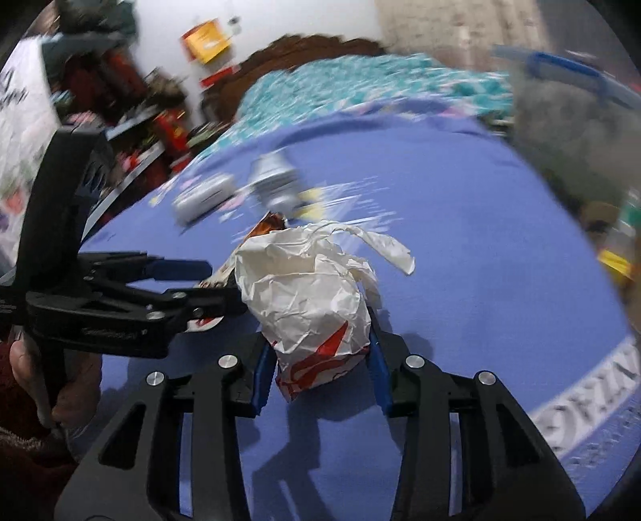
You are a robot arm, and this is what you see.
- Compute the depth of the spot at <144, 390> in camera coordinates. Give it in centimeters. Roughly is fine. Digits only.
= 5
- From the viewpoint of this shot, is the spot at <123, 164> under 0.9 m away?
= No.
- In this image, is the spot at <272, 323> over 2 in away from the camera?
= Yes.
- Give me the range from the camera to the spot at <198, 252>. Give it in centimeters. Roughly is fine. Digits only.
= 26
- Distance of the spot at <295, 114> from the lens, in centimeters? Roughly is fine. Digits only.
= 88
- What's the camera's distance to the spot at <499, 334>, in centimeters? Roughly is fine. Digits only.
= 11
